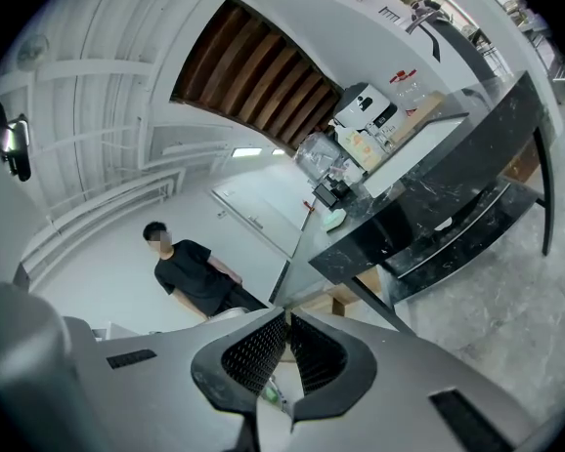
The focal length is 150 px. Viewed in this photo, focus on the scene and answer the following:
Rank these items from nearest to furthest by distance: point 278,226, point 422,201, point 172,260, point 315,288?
point 422,201 → point 172,260 → point 315,288 → point 278,226

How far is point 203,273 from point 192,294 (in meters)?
0.198

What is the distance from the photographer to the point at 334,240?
43.0 cm

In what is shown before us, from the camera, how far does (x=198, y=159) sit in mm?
2149

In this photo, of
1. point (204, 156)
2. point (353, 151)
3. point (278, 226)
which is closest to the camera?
point (353, 151)

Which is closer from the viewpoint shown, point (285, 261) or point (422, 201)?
point (422, 201)

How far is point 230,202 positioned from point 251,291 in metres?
1.586

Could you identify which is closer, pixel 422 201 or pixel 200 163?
pixel 422 201

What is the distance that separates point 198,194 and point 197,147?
763mm

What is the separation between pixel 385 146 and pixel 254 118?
1.927m

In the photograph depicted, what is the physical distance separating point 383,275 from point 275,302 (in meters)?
1.630

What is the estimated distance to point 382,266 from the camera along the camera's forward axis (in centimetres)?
78.0

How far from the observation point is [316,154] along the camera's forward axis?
1589 millimetres

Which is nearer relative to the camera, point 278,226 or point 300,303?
point 300,303

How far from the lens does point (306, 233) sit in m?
3.273

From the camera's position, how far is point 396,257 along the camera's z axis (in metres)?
0.725

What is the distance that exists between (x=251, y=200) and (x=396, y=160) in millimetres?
2753

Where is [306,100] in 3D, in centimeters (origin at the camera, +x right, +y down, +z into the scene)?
(34.9, -194.6, 189.3)

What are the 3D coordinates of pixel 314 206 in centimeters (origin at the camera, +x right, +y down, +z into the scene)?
(96.3, -60.1, 443.2)

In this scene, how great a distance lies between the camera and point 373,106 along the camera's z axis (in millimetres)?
1088

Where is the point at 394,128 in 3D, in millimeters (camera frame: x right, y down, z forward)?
(1072, -971, 1088)

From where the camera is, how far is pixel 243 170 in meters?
3.465

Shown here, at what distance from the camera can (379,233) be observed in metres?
0.352
